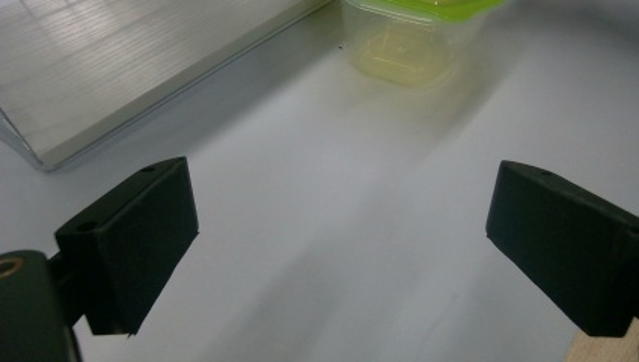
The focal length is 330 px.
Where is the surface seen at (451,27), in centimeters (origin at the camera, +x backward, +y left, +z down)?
(-24.2, -10.0, -11.4)

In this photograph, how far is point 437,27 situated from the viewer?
9.52 inches

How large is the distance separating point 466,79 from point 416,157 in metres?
0.077

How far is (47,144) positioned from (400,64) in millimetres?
212

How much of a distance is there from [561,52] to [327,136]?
0.184 metres

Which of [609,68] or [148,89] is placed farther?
[609,68]

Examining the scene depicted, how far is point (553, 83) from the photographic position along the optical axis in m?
0.212

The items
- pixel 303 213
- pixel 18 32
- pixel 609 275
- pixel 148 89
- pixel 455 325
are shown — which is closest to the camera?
pixel 609 275

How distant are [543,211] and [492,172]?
0.355 ft

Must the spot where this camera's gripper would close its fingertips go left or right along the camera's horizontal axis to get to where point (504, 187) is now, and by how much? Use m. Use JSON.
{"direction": "right", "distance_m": 0.040}

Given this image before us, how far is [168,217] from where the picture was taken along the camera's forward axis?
0.084 metres

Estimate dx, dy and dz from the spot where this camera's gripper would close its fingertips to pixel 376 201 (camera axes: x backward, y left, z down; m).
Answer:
(-0.054, -0.019, 0.004)

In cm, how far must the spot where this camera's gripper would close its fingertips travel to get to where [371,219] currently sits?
5.2

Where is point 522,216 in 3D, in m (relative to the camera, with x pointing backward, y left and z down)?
(-0.082, -0.052, 0.009)

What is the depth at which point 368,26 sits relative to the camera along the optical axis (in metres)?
0.243

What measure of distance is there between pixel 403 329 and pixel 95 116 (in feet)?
0.622

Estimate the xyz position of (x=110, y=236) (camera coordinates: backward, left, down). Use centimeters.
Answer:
(-6.5, 4.2, 1.1)

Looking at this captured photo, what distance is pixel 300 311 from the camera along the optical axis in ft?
0.451

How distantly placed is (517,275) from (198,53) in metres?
0.214

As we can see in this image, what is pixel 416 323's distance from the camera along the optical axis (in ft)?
0.444

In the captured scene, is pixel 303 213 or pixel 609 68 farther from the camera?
pixel 609 68

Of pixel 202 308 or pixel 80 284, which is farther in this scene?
pixel 202 308

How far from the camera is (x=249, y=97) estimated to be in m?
0.205

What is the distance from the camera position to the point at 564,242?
7.1 cm

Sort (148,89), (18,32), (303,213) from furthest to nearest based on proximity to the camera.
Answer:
(18,32) > (148,89) > (303,213)

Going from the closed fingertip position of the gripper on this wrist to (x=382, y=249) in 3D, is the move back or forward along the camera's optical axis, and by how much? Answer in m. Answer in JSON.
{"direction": "forward", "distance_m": 0.040}

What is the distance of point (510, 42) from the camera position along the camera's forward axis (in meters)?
0.234
